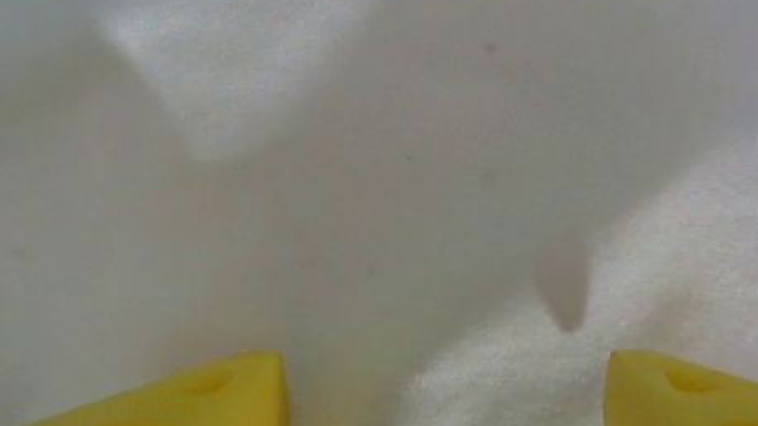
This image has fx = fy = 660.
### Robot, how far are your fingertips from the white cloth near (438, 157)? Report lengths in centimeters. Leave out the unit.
3.5

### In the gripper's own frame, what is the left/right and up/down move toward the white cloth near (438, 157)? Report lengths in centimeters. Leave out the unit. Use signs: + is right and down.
[-0.1, -2.3]

